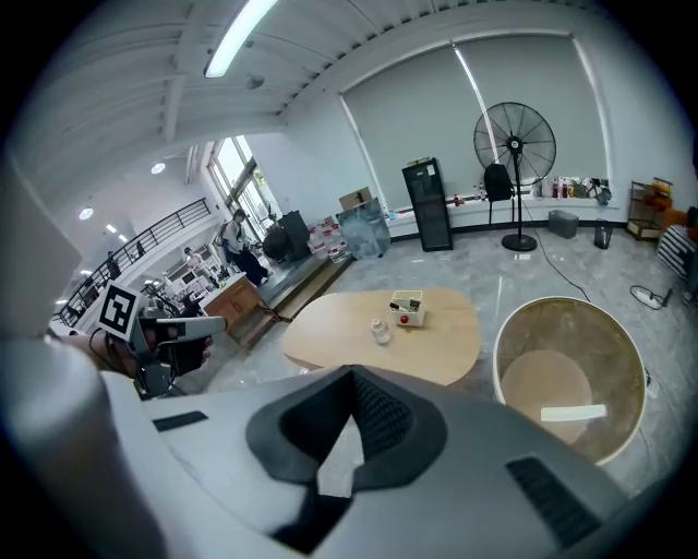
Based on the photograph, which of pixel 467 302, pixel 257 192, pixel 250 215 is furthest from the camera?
pixel 250 215

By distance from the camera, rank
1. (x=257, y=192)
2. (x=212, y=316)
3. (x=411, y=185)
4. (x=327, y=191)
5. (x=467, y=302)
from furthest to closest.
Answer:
(x=257, y=192) > (x=327, y=191) > (x=411, y=185) > (x=212, y=316) > (x=467, y=302)

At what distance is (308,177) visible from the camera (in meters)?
2.783

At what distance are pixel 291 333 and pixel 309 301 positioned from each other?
3.694ft

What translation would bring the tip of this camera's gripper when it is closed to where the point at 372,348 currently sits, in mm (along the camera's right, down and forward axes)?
(89, 215, 541)

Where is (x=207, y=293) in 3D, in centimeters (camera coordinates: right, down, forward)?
(-313.9, 20.9, 290.6)

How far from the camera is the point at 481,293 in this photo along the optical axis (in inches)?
45.60

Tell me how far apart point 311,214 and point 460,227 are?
281.5 cm

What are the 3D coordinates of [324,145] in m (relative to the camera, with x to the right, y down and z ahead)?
(-0.467, -2.311, 2.275)

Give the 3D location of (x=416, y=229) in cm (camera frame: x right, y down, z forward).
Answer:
(102.5, -86.4, 248.6)

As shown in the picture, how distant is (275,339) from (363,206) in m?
2.036

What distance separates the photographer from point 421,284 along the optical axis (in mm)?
1577

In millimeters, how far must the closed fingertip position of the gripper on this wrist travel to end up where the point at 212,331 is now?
244

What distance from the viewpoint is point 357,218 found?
2.263 meters

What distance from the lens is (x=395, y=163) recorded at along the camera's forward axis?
2146 mm

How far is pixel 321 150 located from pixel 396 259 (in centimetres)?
226.0

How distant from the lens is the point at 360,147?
2.116 m

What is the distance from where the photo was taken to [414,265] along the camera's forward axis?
75.40 inches

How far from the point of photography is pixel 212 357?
1618mm

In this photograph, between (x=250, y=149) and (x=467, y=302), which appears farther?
(x=250, y=149)

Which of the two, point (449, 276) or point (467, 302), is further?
point (449, 276)

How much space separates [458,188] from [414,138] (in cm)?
94.7

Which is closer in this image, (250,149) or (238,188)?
(250,149)

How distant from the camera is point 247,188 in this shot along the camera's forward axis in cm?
424.9

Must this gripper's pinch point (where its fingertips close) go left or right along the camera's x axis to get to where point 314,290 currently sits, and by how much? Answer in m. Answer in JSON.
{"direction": "left", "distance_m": 0.502}

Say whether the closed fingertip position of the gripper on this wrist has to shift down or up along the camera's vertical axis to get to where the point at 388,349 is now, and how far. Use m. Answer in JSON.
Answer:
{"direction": "down", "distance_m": 0.207}

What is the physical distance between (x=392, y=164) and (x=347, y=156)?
2.370ft
